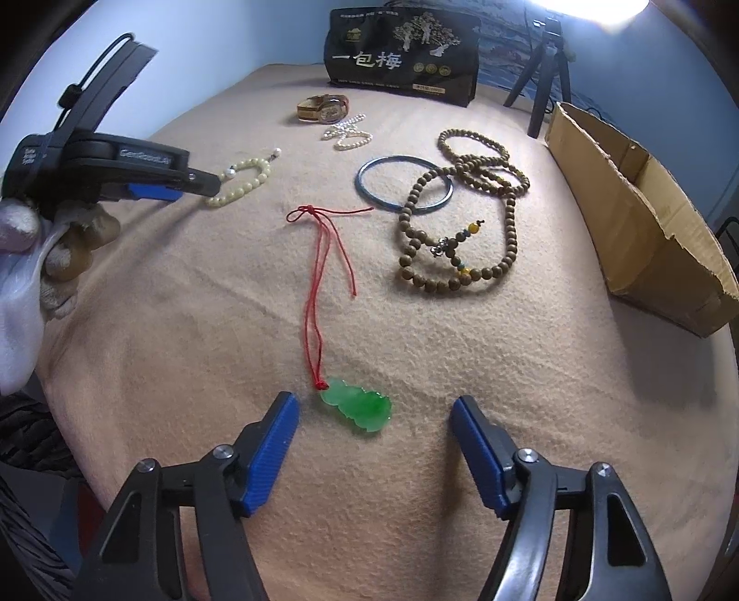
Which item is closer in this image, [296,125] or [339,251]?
[339,251]

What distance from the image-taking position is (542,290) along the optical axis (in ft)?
0.471

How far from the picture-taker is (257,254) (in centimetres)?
15.9

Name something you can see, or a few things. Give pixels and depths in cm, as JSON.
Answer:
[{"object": "green pendant", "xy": [358, 405], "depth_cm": 11.5}, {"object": "wooden beads", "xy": [462, 217], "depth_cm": 17.0}]

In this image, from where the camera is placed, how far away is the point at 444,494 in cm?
9.9

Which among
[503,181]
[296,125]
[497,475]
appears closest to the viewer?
[497,475]

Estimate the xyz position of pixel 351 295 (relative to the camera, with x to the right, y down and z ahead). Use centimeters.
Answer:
(-1.0, -1.3, 14.3)

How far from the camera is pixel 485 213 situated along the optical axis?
0.567ft

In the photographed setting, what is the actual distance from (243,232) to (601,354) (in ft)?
0.771

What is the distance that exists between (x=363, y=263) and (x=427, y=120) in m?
0.231

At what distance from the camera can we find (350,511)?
0.315 ft

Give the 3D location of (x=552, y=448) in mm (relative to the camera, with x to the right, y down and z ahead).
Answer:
(84, 59, 103)

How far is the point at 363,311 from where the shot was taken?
0.454ft

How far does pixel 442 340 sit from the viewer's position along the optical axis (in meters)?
0.130

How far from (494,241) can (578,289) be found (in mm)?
64

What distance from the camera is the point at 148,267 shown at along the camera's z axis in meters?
0.161

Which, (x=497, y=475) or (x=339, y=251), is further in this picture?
(x=339, y=251)

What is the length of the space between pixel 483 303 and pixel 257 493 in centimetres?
13.1
